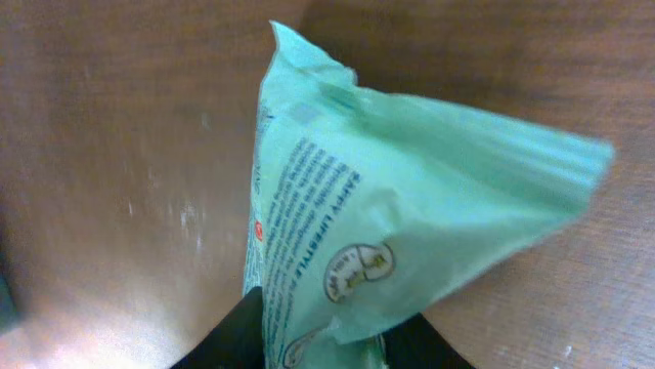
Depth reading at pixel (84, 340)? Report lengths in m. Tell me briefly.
About 0.263 meters.
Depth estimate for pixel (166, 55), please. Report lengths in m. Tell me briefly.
0.130 meters from the camera.
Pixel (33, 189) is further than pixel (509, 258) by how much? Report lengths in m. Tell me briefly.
0.154 meters more distance.
